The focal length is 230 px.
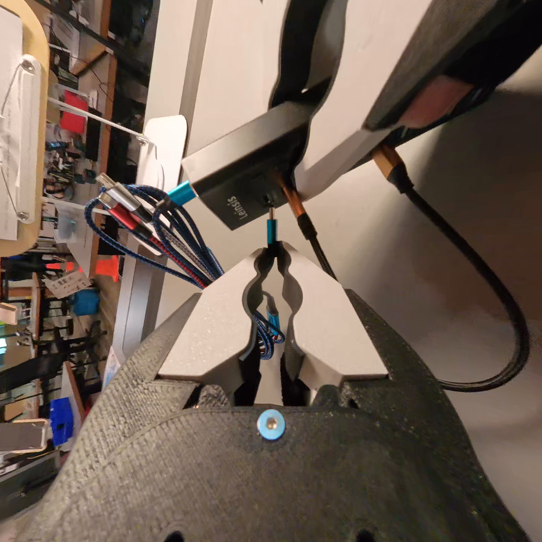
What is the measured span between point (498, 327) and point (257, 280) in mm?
140

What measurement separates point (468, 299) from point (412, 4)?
14.4 centimetres

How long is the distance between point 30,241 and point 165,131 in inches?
10.87

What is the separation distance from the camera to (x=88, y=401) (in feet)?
11.209

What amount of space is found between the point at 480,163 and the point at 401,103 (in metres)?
0.112

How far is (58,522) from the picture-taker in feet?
0.128

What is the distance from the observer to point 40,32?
0.287 m

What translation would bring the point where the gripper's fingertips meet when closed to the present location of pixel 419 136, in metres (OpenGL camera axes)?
(0.100, 0.075, -0.001)

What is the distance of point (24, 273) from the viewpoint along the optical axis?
14.817ft

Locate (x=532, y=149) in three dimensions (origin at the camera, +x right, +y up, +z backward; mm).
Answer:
(139, 65, -121)

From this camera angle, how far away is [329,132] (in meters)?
0.086

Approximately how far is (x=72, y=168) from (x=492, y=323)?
191.7cm

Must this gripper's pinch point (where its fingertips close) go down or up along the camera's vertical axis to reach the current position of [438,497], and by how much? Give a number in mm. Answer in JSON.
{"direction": "down", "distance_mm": 56}

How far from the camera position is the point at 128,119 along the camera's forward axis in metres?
1.296

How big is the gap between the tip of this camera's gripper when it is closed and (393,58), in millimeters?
106

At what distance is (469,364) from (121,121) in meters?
1.740

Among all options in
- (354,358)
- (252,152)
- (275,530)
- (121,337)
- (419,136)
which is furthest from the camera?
(121,337)

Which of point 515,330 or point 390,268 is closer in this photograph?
point 515,330

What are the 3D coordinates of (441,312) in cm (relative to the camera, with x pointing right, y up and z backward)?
(10.9, -2.6, -14.5)

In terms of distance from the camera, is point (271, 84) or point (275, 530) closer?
point (275, 530)

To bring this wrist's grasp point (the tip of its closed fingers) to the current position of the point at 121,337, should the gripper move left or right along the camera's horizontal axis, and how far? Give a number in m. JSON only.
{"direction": "left", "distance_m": 0.342}

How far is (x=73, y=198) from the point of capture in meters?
1.666

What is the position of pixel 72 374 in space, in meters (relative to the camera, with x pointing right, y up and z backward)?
(-1.762, -0.917, -2.021)

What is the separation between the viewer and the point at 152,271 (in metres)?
0.421

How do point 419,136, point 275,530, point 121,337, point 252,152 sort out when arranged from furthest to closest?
point 121,337, point 419,136, point 252,152, point 275,530

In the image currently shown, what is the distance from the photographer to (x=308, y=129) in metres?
0.094
